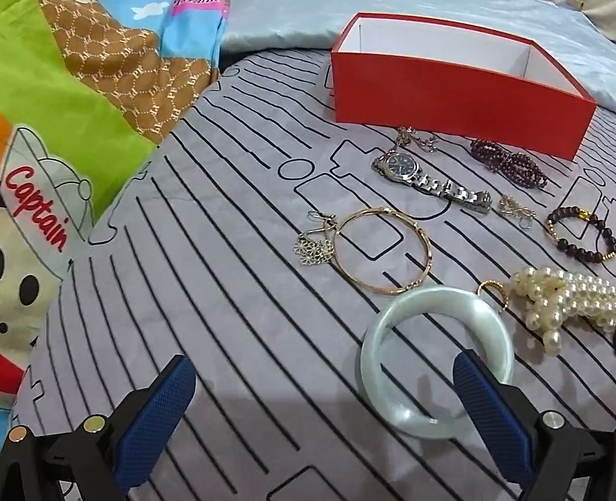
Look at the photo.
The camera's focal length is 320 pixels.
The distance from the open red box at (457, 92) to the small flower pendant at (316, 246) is one hundred sixty-four millimetres.
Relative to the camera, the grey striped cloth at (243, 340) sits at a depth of one hundred fifty-seven millimetres.
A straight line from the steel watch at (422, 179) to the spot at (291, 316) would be one hundred twenty-eight millimetres long.
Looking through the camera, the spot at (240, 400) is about one hundred thirty-nine millimetres away.
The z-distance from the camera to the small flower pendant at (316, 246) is one hundred eighty-six millimetres.
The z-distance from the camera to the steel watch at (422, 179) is two hundred seven millimetres.
